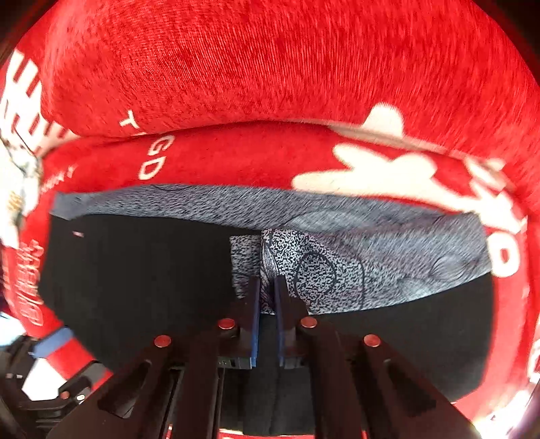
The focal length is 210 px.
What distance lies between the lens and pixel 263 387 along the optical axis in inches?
4.57

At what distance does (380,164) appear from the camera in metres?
0.14

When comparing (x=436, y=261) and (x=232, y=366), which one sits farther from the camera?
(x=436, y=261)

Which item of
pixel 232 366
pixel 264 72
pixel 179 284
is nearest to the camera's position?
pixel 232 366

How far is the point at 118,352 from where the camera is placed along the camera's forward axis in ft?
0.42

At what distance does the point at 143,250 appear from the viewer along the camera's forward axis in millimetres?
149

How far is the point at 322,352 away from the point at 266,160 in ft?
0.47

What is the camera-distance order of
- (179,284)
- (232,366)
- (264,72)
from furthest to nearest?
(179,284)
(264,72)
(232,366)

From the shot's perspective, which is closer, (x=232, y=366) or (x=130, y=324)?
(x=232, y=366)

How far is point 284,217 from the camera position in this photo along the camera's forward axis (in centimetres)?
14.6

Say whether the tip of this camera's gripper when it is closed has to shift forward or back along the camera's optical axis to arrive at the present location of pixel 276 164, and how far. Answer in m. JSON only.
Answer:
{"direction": "forward", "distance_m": 0.031}

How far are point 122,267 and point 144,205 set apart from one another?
0.200 feet

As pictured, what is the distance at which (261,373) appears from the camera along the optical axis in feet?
0.39

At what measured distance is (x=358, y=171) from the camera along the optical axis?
148mm

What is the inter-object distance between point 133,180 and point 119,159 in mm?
46

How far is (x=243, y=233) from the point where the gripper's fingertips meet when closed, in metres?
0.04

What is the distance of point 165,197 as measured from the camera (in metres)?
0.17

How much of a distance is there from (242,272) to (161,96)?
0.15 metres

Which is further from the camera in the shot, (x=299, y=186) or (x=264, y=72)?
(x=299, y=186)

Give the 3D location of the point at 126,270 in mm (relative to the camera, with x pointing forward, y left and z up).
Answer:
(145, 126, -38)

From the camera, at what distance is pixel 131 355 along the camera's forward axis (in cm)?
12.6

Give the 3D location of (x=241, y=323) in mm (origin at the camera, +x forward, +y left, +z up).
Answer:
(81, 12, -41)

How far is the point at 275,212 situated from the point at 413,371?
0.13 m

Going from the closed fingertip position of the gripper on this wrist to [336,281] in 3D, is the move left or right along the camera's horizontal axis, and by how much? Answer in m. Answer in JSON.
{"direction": "right", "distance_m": 0.041}

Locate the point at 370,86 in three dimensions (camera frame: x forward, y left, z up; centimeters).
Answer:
(9.5, -6.2, 8.7)

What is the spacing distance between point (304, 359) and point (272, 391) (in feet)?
0.28

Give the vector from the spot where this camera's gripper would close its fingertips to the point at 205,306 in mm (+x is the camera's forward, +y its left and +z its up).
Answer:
(6, 47, -20)
